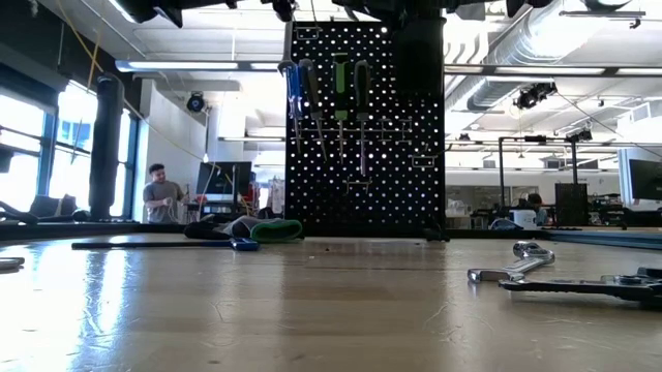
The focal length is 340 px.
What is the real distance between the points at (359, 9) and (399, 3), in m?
0.058
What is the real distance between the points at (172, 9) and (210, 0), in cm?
4.5
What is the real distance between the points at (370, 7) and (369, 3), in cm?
1.6
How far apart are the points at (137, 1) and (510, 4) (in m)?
0.428
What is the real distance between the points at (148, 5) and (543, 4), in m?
0.473
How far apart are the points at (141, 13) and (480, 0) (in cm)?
40.2
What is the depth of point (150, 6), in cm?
40.6
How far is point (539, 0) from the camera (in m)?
0.398
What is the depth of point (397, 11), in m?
0.445
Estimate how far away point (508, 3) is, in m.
0.388
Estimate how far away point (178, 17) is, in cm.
40.4
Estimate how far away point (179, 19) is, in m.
0.406
